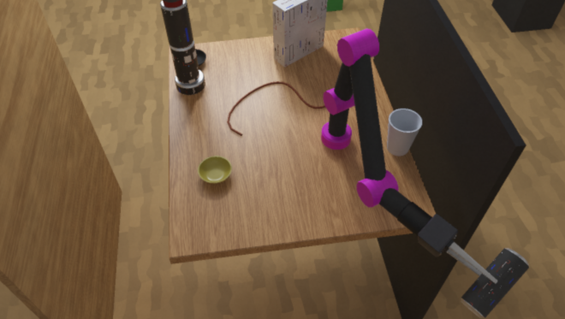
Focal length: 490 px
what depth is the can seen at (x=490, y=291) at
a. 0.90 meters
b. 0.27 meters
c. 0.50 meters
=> a.
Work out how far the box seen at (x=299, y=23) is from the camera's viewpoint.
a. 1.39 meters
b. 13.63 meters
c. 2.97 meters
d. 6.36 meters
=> a.
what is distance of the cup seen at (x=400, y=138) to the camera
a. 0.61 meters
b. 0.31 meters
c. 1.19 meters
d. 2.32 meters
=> c.
